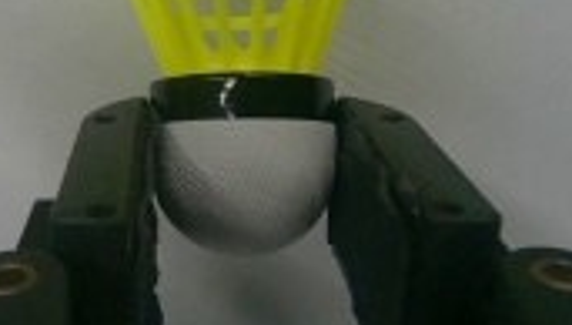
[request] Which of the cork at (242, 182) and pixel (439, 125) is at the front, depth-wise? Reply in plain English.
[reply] The cork at (242, 182).
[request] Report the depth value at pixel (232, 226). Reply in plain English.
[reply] Approximately 0.082 metres.
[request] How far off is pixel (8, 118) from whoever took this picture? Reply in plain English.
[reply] Maybe 0.141 metres.
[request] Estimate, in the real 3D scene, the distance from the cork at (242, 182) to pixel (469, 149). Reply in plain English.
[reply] Around 0.076 metres.
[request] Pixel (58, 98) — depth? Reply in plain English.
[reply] 0.143 metres from the camera.
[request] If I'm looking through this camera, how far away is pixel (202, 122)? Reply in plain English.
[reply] 0.078 metres, roughly.
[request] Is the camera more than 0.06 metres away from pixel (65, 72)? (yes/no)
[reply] yes
